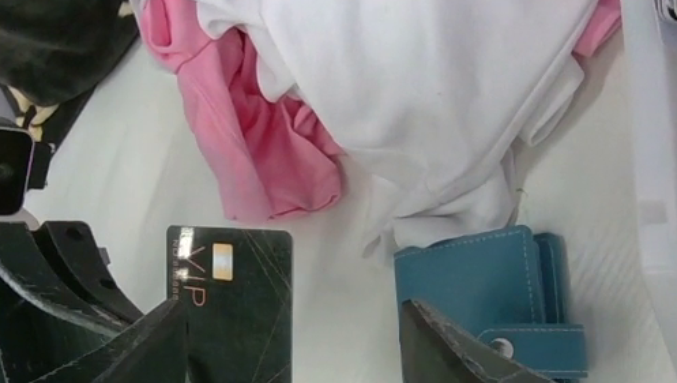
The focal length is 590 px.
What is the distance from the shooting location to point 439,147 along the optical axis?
0.919 ft

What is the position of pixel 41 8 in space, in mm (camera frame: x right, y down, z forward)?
(-267, -163, 524)

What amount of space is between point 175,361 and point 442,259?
178 mm

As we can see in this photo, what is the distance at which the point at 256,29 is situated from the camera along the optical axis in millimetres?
326

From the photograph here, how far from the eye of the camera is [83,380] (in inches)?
3.40

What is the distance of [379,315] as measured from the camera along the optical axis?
317 millimetres

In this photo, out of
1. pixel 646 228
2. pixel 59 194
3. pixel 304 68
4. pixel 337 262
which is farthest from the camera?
pixel 59 194

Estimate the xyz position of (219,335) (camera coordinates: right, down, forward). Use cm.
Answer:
(-3.6, 4.4, 17.6)

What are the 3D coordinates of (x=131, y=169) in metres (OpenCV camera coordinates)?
(-0.185, -0.019, 0.516)

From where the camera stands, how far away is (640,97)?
0.598 ft

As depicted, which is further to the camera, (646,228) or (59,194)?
(59,194)

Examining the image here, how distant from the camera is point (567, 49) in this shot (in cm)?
25.8

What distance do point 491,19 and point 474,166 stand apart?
0.063 metres

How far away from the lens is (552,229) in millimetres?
268

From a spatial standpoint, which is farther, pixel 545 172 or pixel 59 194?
pixel 59 194

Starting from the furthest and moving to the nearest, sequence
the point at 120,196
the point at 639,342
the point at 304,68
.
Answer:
the point at 120,196 > the point at 304,68 > the point at 639,342

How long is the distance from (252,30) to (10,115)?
520 mm

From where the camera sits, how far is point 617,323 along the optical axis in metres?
0.242

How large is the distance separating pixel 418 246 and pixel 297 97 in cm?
11.7

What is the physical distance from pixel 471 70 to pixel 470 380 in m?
0.194

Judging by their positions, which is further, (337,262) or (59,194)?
(59,194)

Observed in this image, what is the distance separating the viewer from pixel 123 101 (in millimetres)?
550

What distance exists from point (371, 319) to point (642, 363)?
5.22 inches
